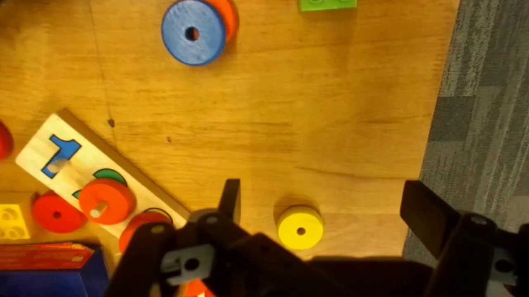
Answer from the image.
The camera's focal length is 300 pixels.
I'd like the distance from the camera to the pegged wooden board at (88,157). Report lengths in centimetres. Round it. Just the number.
22
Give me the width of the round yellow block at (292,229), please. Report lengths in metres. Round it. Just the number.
0.04
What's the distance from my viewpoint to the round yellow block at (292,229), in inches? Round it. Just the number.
9
